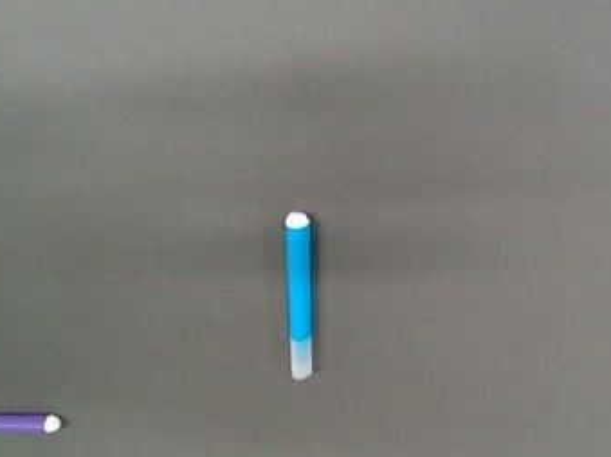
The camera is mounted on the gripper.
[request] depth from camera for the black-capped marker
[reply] I can't find the black-capped marker in this picture.
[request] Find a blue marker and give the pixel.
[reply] (300, 288)
